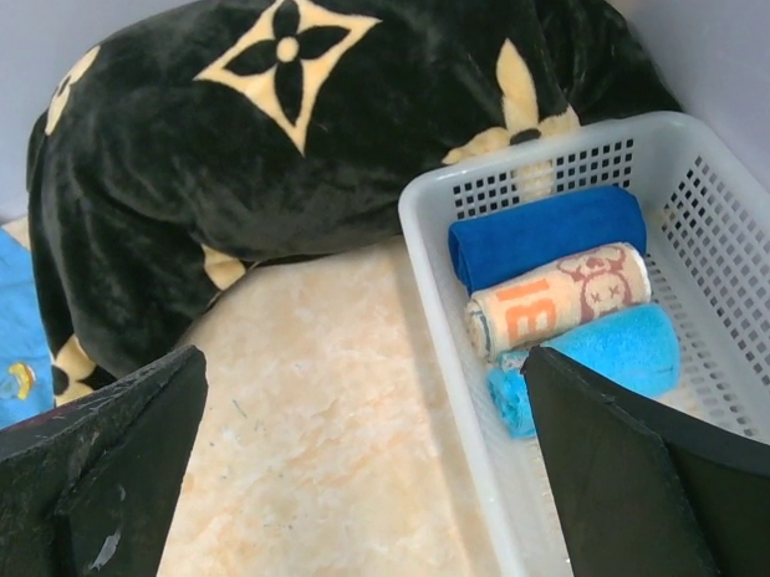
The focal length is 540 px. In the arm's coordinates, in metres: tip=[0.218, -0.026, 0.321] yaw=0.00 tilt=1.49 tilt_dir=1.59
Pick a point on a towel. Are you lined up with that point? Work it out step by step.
Towel: pixel (505, 241)
Spot straight below the gripper: (466, 550)
Error right in the picture ≈ 0.059 m
Error up in the picture ≈ 0.221 m
Picture right, in the arm's axes = (cos(yaw), sin(yaw)) = (cos(0.00), sin(0.00)) = (1.000, 0.000)
Picture up, in the arm's axes = (-sin(yaw), cos(yaw)) = (0.000, 1.000)
Move = error right × picture right + error up × picture up = 0.059 × (1.000, 0.000) + 0.221 × (0.000, 1.000) = (0.059, 0.221) m
Goal = tip + move = (0.218, -0.026) + (0.059, 0.221) = (0.277, 0.195) m
Length of the move = √(0.059² + 0.221²) = 0.229 m
Lined up (within 0.02 m)? 0.229 ≥ 0.02, so no
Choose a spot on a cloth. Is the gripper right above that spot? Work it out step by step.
Cloth: pixel (593, 284)
Spot straight below the gripper: (466, 550)
Error right in the picture ≈ 0.120 m
Error up in the picture ≈ 0.171 m
Picture right, in the arm's axes = (cos(yaw), sin(yaw)) = (cos(0.00), sin(0.00)) = (1.000, 0.000)
Picture up, in the arm's axes = (-sin(yaw), cos(yaw)) = (0.000, 1.000)
Move = error right × picture right + error up × picture up = 0.120 × (1.000, 0.000) + 0.171 × (0.000, 1.000) = (0.120, 0.171) m
Goal = tip + move = (0.218, -0.026) + (0.120, 0.171) = (0.338, 0.145) m
Length of the move = √(0.120² + 0.171²) = 0.209 m
Lined up (within 0.02 m)? 0.209 ≥ 0.02, so no
